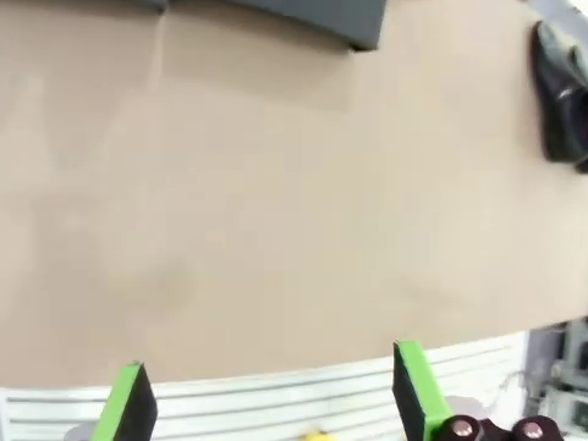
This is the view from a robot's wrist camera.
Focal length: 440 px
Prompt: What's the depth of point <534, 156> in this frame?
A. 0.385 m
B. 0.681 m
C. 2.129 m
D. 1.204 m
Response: B.

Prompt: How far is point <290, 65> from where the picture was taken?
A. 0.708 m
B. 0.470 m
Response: B.

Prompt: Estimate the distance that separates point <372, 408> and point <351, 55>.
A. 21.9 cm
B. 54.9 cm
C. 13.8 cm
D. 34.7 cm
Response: B.

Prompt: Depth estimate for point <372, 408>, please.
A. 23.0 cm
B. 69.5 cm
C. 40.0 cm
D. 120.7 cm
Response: B.

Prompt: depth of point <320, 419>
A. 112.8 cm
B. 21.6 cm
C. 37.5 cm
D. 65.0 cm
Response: D.

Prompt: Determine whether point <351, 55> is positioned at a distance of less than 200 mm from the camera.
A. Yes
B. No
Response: B.

